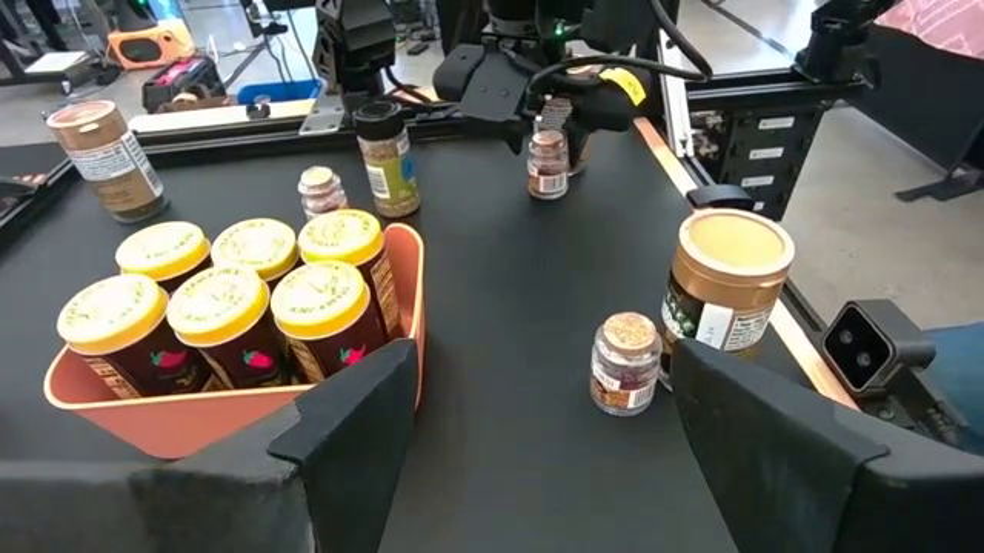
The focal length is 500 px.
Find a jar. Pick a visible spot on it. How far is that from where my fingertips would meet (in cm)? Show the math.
Where the fingertips would meet: at (542, 368), depth: about 11.0 cm
Jar: at (626, 337), depth: about 28.8 cm
Forward = object depth - fingertip depth = 28.8 - 11.0 = 17.8 cm
Right of the fingertips: about 6.5 cm
Down from the fingertips: about 1.3 cm
Distance = sqrt(forward^2 + right^2 + down^2) = sqrt(17.8^2 + 6.5^2 + 1.3^2) = 19.0 cm
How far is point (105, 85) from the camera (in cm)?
340.8
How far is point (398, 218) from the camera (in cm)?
50.2
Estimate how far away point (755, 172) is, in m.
0.689
